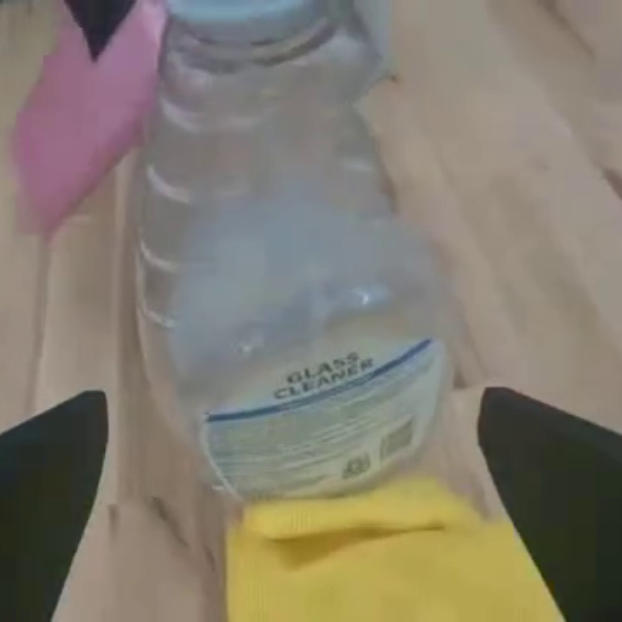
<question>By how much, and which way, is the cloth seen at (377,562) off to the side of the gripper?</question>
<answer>My estimate is 0.045 metres to the right.</answer>
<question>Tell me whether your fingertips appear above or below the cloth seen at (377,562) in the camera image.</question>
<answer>In the camera image, the fingertips are above the cloth seen at (377,562).</answer>
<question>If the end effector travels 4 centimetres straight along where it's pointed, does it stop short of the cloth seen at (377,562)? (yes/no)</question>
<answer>yes</answer>
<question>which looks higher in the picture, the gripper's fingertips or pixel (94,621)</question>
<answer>The gripper's fingertips are higher in the picture.</answer>
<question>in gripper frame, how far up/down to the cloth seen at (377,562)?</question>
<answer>You'd move 0.118 metres down.</answer>
